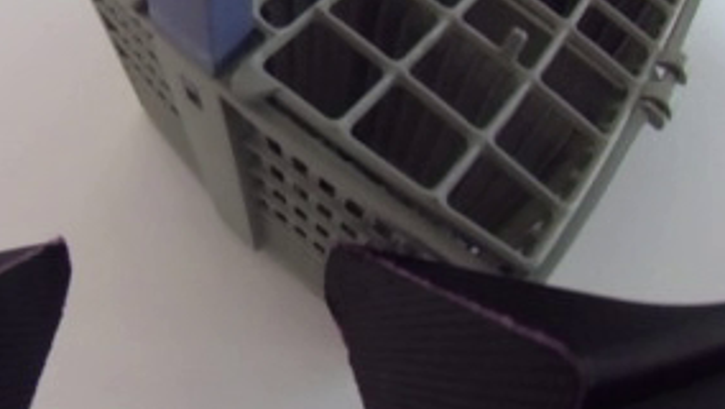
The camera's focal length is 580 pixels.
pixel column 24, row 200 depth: 20cm
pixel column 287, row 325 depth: 20cm
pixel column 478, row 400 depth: 7cm
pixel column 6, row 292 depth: 7cm
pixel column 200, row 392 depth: 19cm
